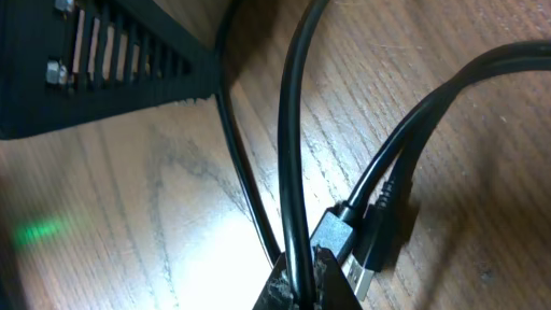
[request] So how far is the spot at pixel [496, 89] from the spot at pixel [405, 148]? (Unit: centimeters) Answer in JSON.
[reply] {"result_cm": 3.6}
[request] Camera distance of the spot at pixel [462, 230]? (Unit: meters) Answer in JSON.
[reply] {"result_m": 0.119}
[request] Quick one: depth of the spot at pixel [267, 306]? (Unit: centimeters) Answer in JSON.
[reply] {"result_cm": 6.6}
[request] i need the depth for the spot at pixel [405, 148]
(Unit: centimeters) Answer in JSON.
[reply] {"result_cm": 12.5}
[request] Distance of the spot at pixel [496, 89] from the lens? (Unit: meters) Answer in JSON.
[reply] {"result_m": 0.113}
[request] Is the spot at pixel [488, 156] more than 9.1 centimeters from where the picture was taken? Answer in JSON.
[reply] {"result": true}
